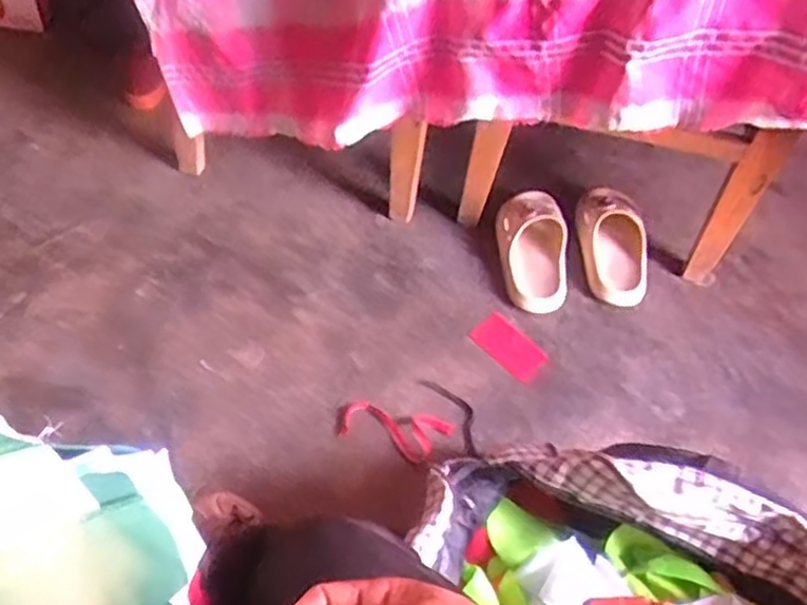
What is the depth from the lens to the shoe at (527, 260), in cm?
114.1
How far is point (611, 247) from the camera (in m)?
1.125
